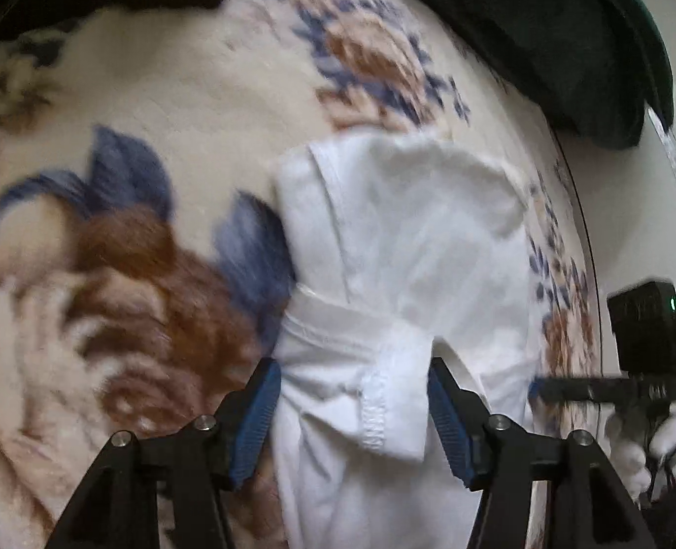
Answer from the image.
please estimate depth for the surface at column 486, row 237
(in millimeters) 186
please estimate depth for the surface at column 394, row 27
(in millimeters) 213
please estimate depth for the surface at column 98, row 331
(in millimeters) 83
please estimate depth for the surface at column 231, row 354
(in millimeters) 110
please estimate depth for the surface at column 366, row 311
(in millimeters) 116
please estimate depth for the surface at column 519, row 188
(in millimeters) 199
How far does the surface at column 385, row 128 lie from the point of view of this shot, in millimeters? 178
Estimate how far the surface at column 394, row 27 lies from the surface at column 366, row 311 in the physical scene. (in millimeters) 272
